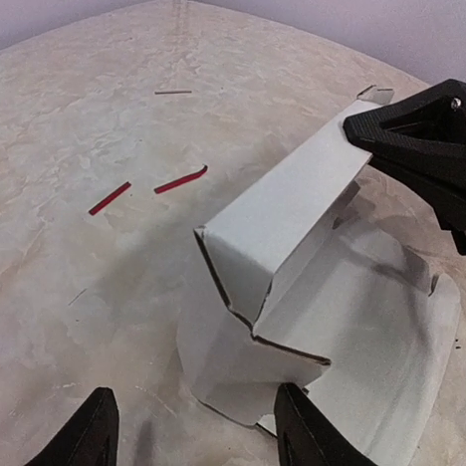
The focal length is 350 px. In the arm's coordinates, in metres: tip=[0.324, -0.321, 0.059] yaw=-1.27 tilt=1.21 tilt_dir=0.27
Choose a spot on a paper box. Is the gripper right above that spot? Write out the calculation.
Paper box: at (304, 294)
Going straight down, the gripper lands at: (185, 431)
Offset right in the picture ≈ 0.065 m
Offset up in the picture ≈ 0.071 m
Picture right, in the arm's axes = (cos(yaw), sin(yaw)) = (cos(-1.27), sin(-1.27)) = (0.296, -0.955)
Picture up, in the arm's axes = (-sin(yaw), cos(yaw)) = (0.955, 0.296)
Move = offset right × picture right + offset up × picture up = 0.065 × (0.296, -0.955) + 0.071 × (0.955, 0.296) = (0.087, -0.041) m
New position = tip + move = (0.324, -0.321) + (0.087, -0.041) = (0.411, -0.362) m
Distance to move = √(0.087² + (-0.041)²) = 0.096 m
Lined up (within 0.02 m)? 0.096 ≥ 0.02, so no
